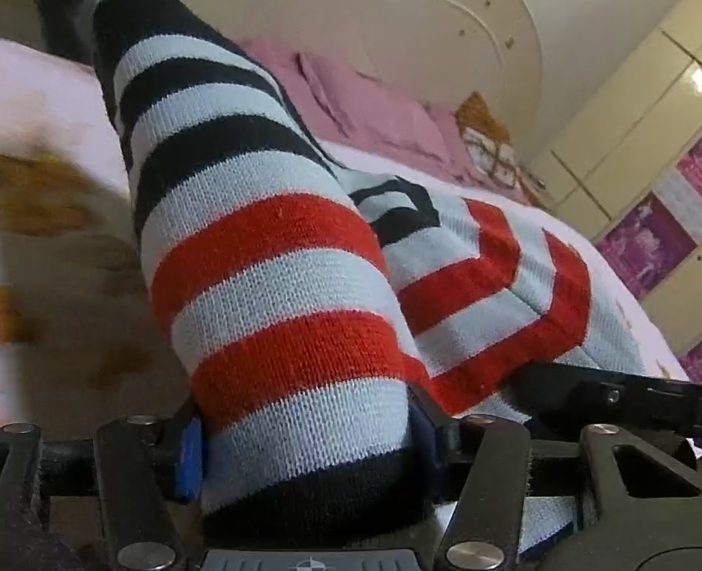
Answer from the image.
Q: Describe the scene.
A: A gripper is close to a striped knitted garment on a bed. Behind it are pillows and a pale headboard, with cream cupboard doors to the right.
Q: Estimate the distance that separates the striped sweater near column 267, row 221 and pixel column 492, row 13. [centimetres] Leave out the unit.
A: 215
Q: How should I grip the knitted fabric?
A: Grip it gently and lift slowly so the knit doesn't stretch or snag.
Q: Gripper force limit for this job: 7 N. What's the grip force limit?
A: The grip force limit is 7 N.
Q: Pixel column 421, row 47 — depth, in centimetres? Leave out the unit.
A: 194
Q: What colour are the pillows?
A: The pillows are pink.
